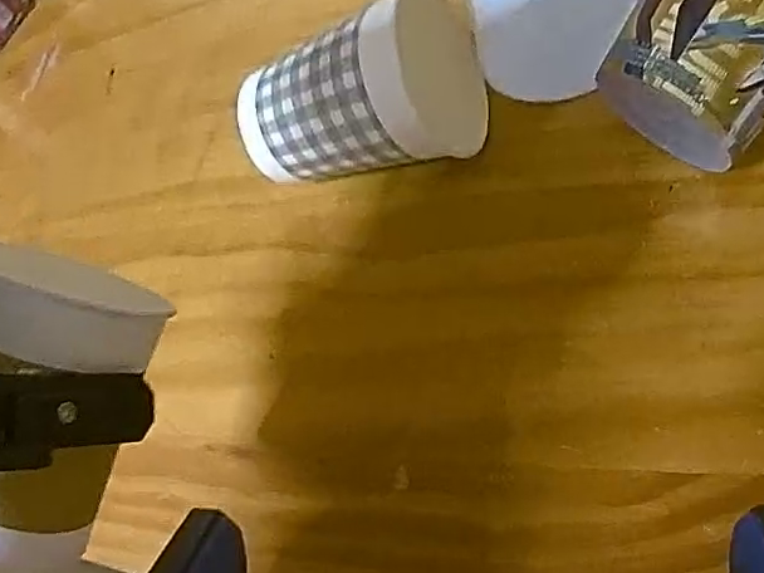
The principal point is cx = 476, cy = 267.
> Relative to the camera, where is the printed cup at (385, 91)? Axes are x right, y down, z forward; units are centimeters.
[-3.7, -7.8, 26.4]
